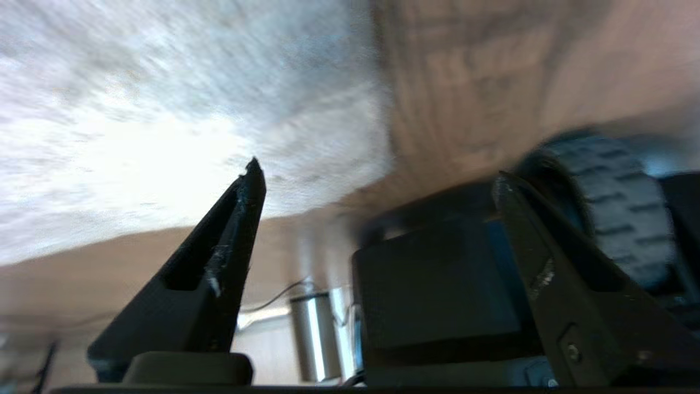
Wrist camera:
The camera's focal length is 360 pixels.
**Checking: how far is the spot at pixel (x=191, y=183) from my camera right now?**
27.1 centimetres.

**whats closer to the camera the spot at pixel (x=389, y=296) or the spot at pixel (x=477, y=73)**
The spot at pixel (x=477, y=73).

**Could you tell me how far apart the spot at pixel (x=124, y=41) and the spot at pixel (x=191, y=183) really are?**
14.2 centimetres.

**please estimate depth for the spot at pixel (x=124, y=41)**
14.2 centimetres.

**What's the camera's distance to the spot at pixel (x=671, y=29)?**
22.3 centimetres.

